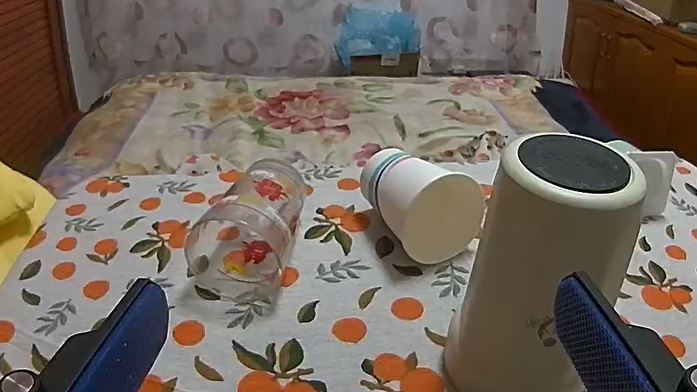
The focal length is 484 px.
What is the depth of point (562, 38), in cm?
231.2
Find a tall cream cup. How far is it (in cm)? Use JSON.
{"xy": [544, 278], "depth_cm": 18.6}
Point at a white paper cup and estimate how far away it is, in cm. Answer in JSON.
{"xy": [426, 208], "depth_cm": 31.9}
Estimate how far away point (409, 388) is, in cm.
24.1
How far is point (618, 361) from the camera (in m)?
0.076
